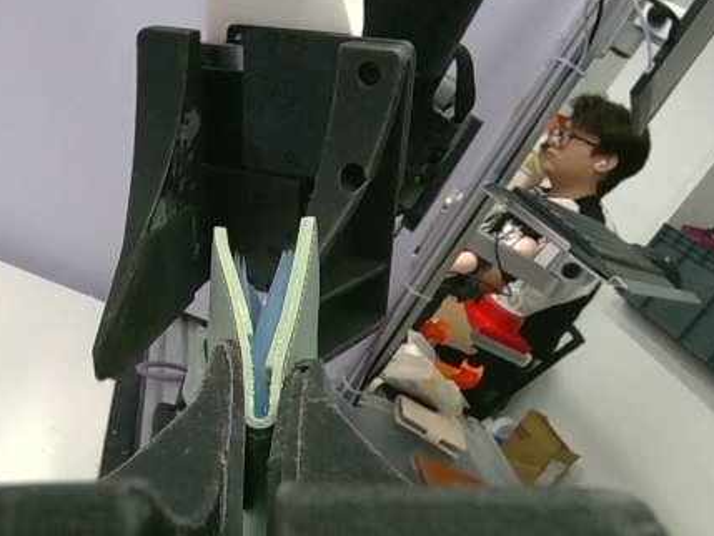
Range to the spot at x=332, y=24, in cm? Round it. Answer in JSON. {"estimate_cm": 23}
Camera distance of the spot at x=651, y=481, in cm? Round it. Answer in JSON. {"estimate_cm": 246}
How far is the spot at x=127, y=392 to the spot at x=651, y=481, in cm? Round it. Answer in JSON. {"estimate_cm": 234}
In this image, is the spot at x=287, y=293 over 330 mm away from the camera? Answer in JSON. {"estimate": false}
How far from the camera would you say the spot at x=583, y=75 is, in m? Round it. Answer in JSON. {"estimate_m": 0.80}
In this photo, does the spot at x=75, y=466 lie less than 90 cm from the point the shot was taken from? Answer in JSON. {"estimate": true}
